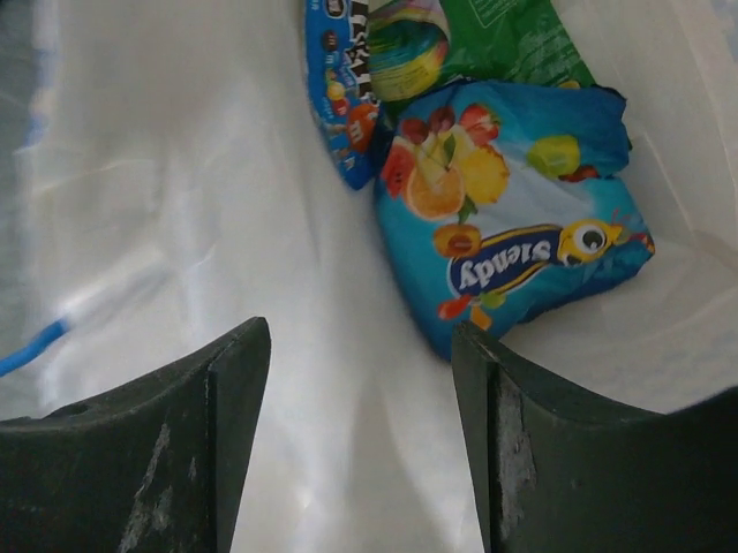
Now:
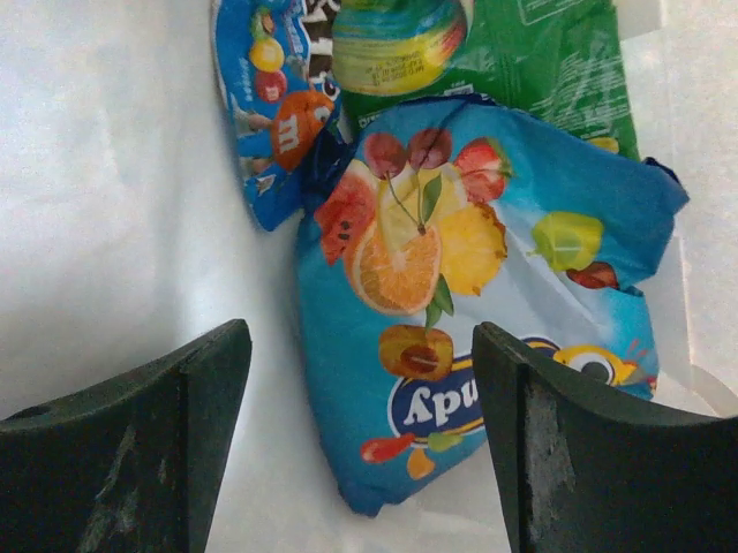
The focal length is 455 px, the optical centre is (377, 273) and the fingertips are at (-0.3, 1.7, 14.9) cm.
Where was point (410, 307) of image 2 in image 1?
[447, 214]
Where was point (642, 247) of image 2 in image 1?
[609, 145]
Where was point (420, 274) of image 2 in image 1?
[451, 195]
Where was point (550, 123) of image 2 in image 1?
[520, 82]
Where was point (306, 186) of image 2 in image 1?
[373, 162]
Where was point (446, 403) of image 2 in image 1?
[485, 270]
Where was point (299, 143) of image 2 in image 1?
[363, 135]
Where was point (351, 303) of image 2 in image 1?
[411, 219]
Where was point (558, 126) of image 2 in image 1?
[531, 83]
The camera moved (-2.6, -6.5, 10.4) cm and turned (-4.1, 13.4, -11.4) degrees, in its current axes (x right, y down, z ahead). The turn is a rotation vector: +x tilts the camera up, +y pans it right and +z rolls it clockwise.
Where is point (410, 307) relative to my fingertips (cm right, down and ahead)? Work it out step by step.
Same point in image 1: (447, 214)
Lens distortion: small
Corrected for the turn = (447, 214) rotated by (4.1, -13.4, 11.4) degrees = (354, 186)
Disparity in y = 186 - 307 = -121 px
Pixels from centre = 186 - 273 = -87 px
Depth = (focal length * move down - pixels from centre * move ahead) / disparity = (455 * (-6.5) - (-87) * 10.4) / (-121) = (-2957.5 - (-904.8)) / (-121) = -2052.7 / (-121) = 17.0 cm
Right of the camera = (x - centre x) * depth / focal length = (410 - 377) * 17.0 / 455 = 1.2 cm
Down from the camera = (y - centre y) * depth / focal length = (307 - 273) * 17.0 / 455 = 1.3 cm
Offset = (right, down, depth) - fingertips = (1.2, 1.3, 17.0) - (-0.3, 1.7, 14.9) = (1.5, -0.4, 2.1) cm
Is that point where the fingertips would close? no
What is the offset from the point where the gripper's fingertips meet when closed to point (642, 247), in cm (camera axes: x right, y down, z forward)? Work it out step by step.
Same point in image 1: (609, 145)
Lens distortion: small
Corrected for the turn = (609, 145) rotated by (4.1, -13.4, 11.4) degrees = (512, 158)
Disparity in x = 512 - 642 = -130 px
Pixels from centre = 512 - 377 = 135 px
Depth = (focal length * move right - pixels from centre * move ahead) / disparity = (455 * (-2.6) - 135 * 10.4) / (-130) = (-1183 - 1404) / (-130) = -2587 / (-130) = 19.9 cm
Right of the camera ≈ 11.8 cm
Down from the camera ≈ -1.2 cm
Offset = (right, down, depth) - fingertips = (11.8, -1.2, 19.9) - (-0.3, 1.7, 14.9) = (12.1, -2.9, 5.0) cm
Is that point where the fingertips would close? no
